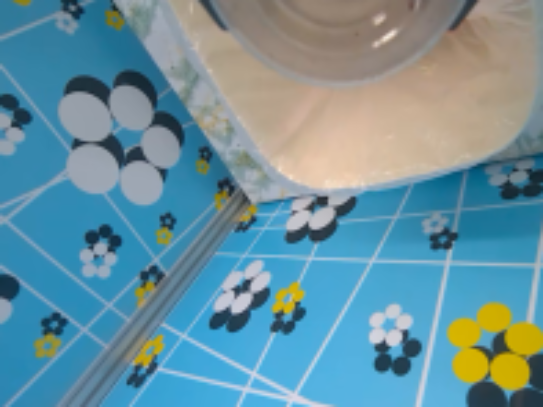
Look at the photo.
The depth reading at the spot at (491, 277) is 35.7 cm.
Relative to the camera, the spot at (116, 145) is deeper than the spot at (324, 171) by 40.7 cm.
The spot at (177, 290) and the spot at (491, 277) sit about 54.3 cm from each other.
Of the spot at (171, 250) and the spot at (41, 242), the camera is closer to the spot at (41, 242).
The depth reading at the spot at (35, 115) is 62.3 cm.
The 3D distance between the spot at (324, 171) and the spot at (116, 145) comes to 51.4 cm.
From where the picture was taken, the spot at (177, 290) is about 70.4 cm away.
